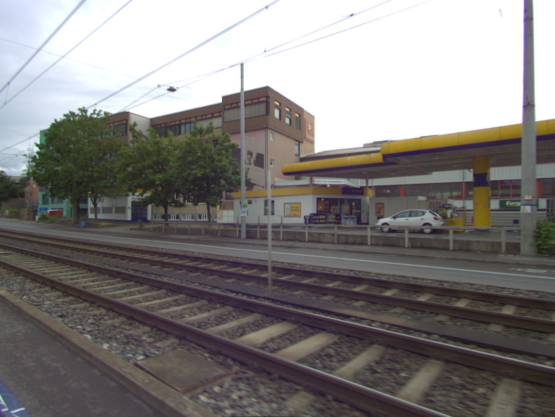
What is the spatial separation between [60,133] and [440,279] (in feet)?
162

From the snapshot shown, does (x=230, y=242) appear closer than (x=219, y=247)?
No

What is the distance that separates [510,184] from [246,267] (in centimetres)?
3707

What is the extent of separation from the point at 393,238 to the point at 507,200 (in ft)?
82.3

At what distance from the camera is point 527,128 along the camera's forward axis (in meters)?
16.5

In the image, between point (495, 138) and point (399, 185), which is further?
point (399, 185)

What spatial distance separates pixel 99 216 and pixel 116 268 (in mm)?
48859

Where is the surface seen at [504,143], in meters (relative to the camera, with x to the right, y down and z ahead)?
(10.90, -3.04, 17.03)

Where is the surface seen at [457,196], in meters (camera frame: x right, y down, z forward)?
(20.22, -1.31, 39.89)

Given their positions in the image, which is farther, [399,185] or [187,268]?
[399,185]

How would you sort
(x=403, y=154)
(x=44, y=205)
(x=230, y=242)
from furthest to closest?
(x=44, y=205), (x=230, y=242), (x=403, y=154)

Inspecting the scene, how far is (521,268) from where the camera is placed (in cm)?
1254

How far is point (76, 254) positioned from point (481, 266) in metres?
16.3

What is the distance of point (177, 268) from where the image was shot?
1125 centimetres

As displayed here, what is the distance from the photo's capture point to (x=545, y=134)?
16.0m

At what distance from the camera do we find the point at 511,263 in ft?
42.3

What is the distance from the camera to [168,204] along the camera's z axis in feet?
108

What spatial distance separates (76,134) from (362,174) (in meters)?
34.8

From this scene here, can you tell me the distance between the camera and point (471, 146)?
17887 millimetres

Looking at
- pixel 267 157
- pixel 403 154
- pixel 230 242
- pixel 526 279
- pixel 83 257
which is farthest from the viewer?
pixel 267 157

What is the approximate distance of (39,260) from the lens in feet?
40.5

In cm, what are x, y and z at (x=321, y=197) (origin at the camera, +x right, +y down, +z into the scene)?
(364, -84, 2894)

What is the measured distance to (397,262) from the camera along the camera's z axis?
46.0ft
